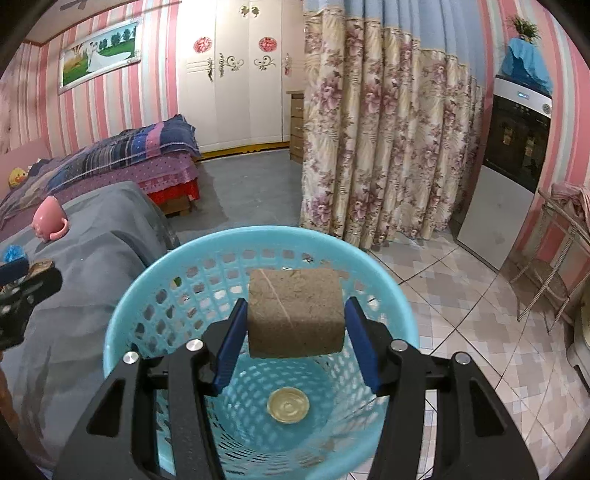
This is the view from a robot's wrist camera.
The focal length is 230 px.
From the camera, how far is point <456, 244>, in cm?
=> 109.6
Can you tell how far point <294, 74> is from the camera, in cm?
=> 221.2
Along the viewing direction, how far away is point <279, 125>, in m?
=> 2.520
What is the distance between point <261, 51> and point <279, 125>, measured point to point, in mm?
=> 992
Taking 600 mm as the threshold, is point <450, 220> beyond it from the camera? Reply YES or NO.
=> YES
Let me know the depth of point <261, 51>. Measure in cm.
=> 189.2
